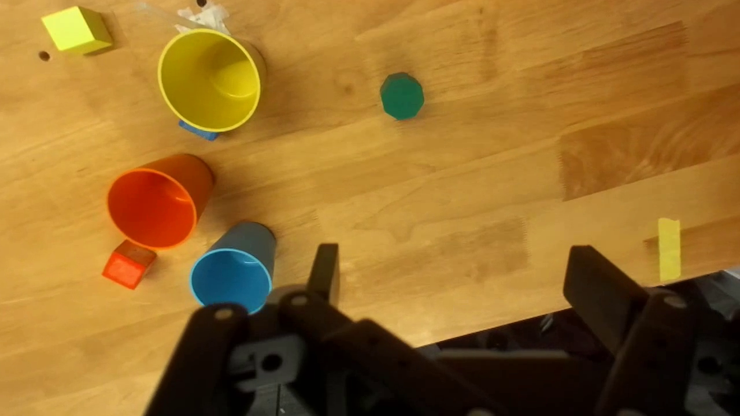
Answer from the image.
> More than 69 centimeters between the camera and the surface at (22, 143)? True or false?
false
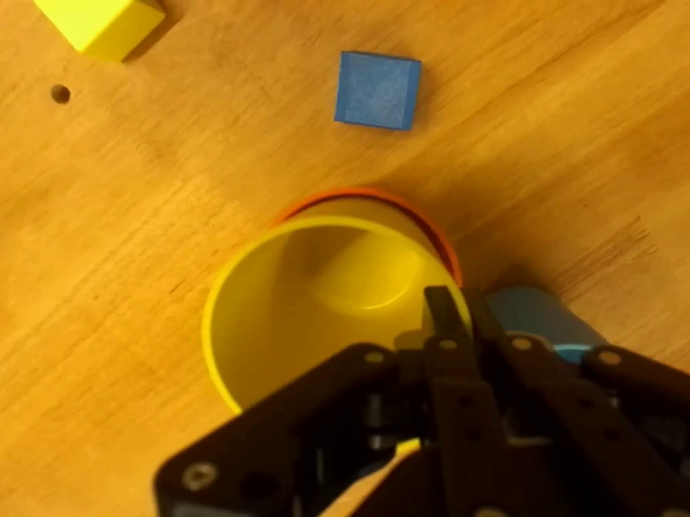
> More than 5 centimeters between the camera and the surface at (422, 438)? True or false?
true
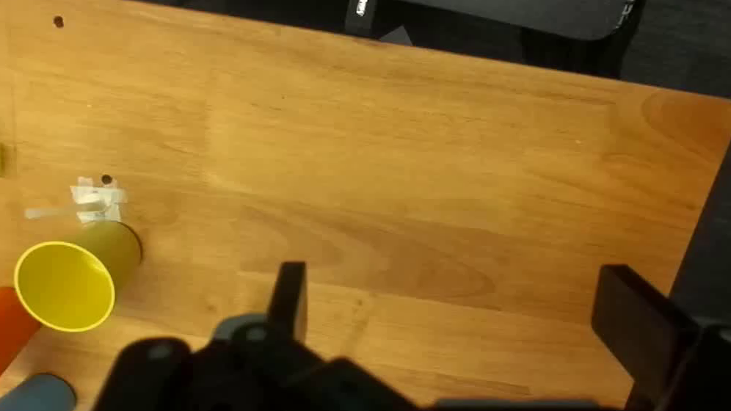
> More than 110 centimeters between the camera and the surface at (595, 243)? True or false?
false
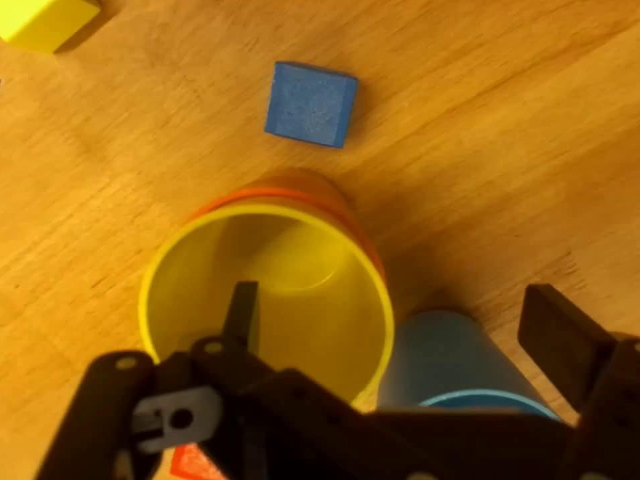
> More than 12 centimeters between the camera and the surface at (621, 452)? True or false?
false
